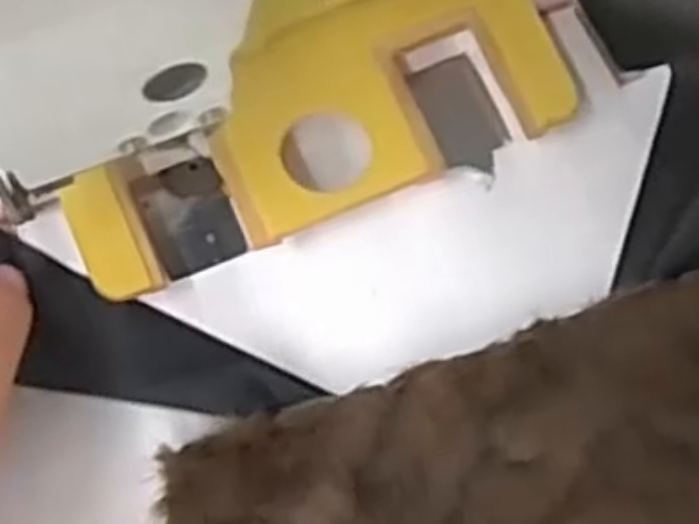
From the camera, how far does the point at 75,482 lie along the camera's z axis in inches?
14.36

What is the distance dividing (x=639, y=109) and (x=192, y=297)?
0.588 feet

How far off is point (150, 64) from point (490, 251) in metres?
0.153

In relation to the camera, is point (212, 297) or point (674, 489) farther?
point (212, 297)

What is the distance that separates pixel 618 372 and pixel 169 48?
17.3 cm

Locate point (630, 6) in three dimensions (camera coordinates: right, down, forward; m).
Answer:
(0.107, -0.097, 0.418)

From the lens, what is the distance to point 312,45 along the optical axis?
398 mm

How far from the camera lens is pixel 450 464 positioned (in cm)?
34.8

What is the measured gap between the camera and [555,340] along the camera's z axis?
0.351 metres

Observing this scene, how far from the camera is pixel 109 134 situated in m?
0.308

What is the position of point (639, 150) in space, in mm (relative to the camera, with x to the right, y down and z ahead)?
(107, -41, 403)

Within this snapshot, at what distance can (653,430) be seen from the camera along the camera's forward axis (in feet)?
1.147

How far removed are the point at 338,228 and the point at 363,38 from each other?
69mm

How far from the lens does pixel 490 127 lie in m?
0.422

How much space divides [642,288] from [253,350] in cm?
13.5

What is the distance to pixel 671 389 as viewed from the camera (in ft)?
1.149

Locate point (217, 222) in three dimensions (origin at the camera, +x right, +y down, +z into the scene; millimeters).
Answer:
(-48, -14, 403)

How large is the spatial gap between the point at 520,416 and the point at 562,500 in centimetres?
3.0

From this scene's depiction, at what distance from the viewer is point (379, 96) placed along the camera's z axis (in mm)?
395
